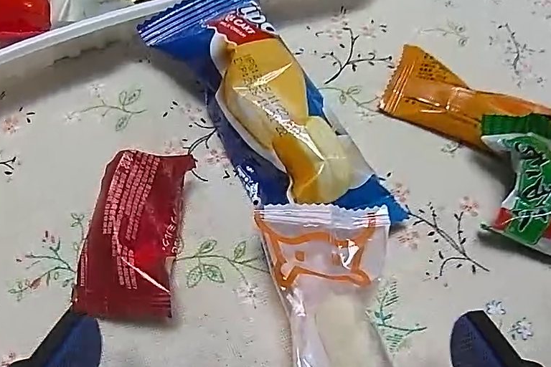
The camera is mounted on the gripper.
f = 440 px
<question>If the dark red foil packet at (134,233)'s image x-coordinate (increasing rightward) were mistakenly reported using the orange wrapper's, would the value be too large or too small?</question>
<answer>too large</answer>
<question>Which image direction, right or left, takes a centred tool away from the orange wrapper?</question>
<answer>left</answer>
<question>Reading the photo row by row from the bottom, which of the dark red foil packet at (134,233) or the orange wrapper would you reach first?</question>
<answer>the dark red foil packet</answer>
